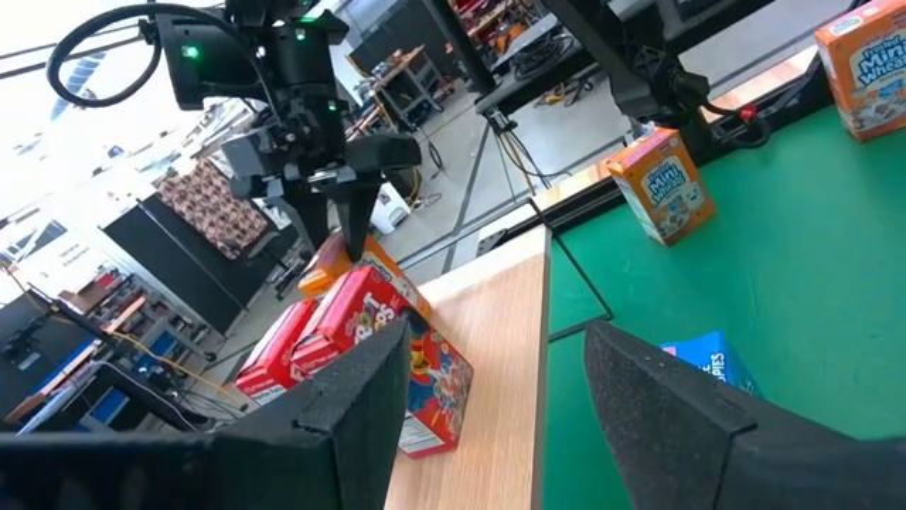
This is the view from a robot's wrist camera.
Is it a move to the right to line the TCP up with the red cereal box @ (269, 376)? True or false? False.
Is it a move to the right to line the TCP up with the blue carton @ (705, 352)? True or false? True.
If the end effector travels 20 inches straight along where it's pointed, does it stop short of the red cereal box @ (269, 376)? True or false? False.
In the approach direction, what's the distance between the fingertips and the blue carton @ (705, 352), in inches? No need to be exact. 6 inches.
